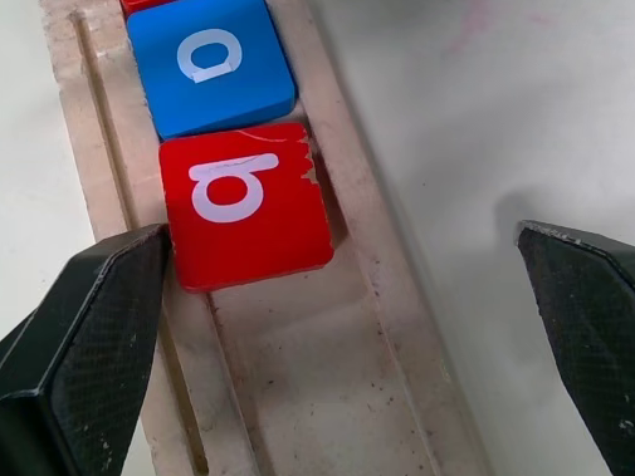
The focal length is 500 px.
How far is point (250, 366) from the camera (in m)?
0.108
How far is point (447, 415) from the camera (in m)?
0.105
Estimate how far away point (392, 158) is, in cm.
13.1
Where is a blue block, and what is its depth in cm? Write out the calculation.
Pixel: (208, 53)
Edge pixels: (142, 83), (280, 45)
Size in the image = √((280 - 142)² + (83 - 45)²) = 143 px
True size ≈ 3.3 cm
Depth = focal length · true size / size in the image = 500 · 3.3 / 143 = 11.5 cm
